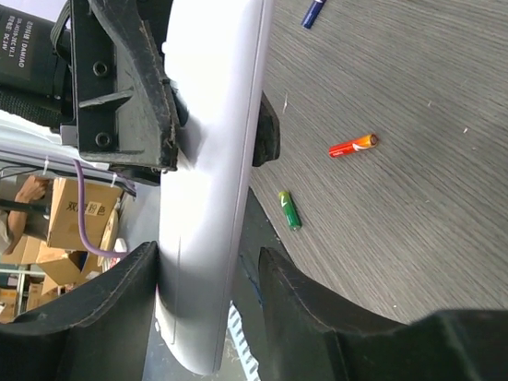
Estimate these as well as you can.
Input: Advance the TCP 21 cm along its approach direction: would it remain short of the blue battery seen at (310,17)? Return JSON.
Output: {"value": true}
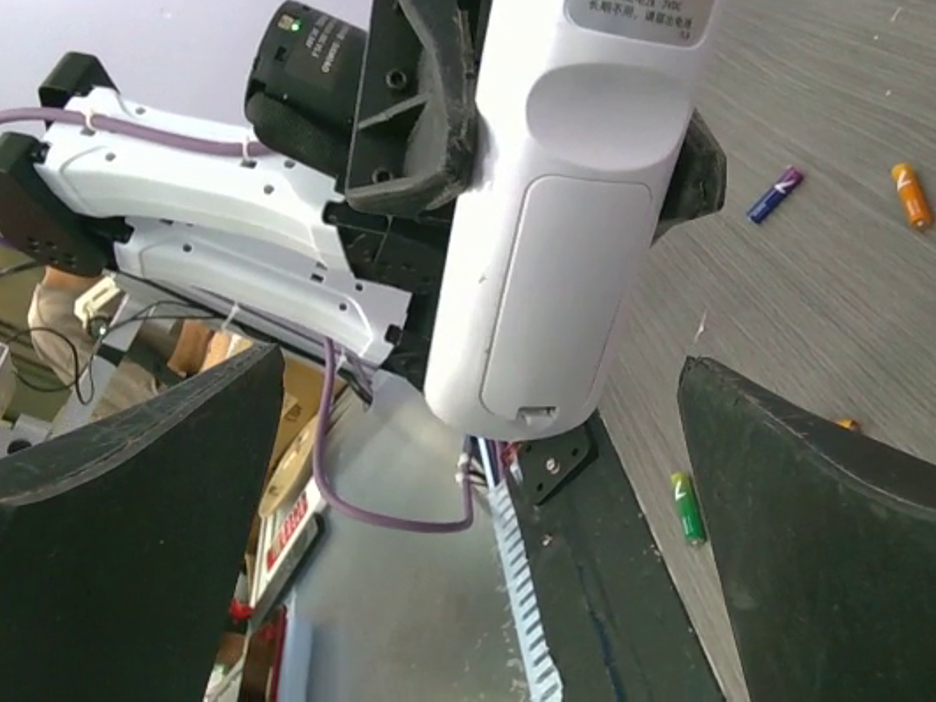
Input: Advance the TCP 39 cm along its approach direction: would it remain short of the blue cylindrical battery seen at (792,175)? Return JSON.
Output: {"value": false}
